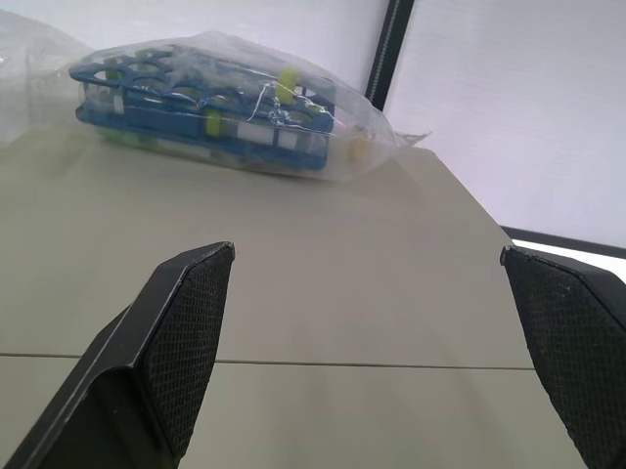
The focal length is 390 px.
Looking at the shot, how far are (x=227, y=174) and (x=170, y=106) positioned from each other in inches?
3.61

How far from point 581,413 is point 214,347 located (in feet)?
0.244

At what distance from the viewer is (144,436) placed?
0.062 m

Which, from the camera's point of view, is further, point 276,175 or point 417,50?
point 417,50

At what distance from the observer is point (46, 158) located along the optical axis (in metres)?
0.385

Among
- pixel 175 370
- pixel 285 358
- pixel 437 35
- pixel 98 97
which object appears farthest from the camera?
pixel 437 35

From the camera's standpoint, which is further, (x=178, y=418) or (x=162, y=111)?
(x=162, y=111)

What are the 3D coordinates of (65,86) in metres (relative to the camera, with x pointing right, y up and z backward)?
(-0.247, 0.151, -0.391)

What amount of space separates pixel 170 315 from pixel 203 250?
27 mm

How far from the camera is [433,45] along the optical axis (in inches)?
31.76

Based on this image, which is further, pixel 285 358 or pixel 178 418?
pixel 285 358

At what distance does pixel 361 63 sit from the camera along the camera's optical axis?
823 mm

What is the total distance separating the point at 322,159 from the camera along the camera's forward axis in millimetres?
425

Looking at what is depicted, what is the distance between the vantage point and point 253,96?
0.405 meters

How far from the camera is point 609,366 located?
6.5cm

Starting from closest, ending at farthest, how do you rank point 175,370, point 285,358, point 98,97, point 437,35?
point 175,370 < point 285,358 < point 98,97 < point 437,35

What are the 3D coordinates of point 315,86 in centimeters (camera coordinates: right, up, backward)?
(1.0, 17.3, -45.2)

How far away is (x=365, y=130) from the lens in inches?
17.05

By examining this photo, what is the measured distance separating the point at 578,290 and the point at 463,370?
0.169 metres

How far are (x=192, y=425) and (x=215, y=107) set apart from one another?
0.362m

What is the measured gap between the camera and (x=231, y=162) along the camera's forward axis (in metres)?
0.428

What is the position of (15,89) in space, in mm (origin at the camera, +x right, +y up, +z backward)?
(-291, 145, -382)

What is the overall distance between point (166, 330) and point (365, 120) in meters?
0.412
